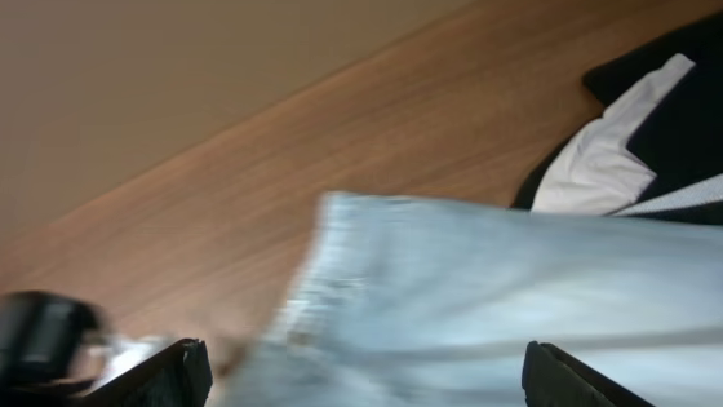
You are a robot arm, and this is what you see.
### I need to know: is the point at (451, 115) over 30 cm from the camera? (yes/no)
yes

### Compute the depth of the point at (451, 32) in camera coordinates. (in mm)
569 mm

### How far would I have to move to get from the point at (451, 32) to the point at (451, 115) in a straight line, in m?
0.138 m

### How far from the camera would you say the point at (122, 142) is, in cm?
62.4 cm

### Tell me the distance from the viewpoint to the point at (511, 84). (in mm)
498 mm

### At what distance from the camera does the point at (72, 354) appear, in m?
0.326 m

